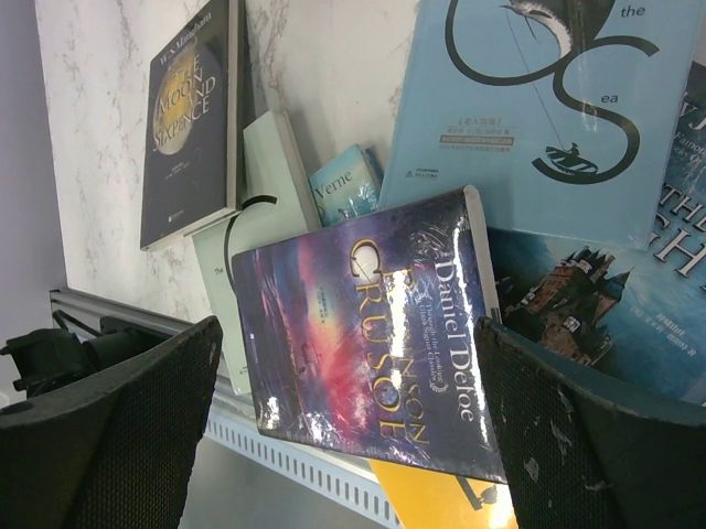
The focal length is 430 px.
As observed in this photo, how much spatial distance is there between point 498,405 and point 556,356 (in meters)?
0.027

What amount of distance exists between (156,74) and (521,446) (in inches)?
19.53

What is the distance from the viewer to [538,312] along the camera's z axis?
235 mm

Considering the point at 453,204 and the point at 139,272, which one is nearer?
the point at 453,204

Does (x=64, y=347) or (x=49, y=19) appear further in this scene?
(x=49, y=19)

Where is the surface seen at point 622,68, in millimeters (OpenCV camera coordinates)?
(131, -94, 205)

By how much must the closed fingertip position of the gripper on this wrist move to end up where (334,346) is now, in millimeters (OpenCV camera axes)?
(-9, 33, 134)

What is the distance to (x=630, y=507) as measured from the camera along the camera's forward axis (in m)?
0.067

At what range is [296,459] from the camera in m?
0.440

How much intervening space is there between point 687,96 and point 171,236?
376mm

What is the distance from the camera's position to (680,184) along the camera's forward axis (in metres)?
0.199

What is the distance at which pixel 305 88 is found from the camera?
0.371 meters

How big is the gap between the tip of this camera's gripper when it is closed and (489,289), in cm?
10.2

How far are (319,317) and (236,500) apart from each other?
1.169 feet

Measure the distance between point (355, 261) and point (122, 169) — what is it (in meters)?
0.452

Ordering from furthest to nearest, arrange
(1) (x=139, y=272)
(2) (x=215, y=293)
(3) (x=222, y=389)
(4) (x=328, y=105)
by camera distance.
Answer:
1. (1) (x=139, y=272)
2. (3) (x=222, y=389)
3. (2) (x=215, y=293)
4. (4) (x=328, y=105)

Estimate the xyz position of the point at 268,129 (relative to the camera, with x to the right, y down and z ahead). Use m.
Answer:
(-0.066, -0.109, 0.345)

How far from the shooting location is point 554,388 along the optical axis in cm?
9.0

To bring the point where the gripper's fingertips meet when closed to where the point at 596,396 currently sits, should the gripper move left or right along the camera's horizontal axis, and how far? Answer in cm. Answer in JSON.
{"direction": "right", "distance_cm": 4.8}

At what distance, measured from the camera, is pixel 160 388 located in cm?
10.1

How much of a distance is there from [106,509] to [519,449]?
0.093 meters

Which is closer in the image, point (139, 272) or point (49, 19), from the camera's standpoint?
point (139, 272)

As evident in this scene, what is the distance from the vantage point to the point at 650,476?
0.061 meters

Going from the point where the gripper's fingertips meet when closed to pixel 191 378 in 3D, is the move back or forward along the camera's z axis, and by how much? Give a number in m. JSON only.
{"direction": "back", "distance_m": 0.029}

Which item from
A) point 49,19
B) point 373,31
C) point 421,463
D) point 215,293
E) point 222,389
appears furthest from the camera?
point 49,19

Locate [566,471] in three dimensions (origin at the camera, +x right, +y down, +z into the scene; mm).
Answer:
(43, 41, 85)

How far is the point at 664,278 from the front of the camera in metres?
0.203
